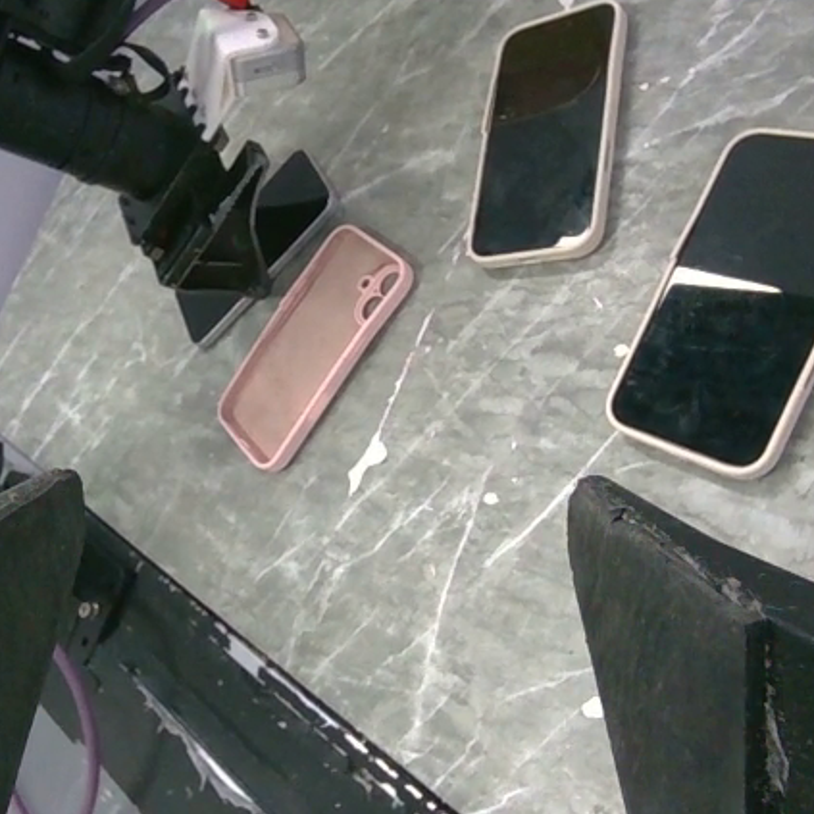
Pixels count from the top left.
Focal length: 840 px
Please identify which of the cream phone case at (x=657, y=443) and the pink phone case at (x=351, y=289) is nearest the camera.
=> The cream phone case, by the look of it.
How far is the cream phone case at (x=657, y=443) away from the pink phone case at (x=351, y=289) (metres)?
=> My estimate is 0.226 m.
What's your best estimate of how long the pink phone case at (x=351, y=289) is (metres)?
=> Roughly 0.155 m at its longest.
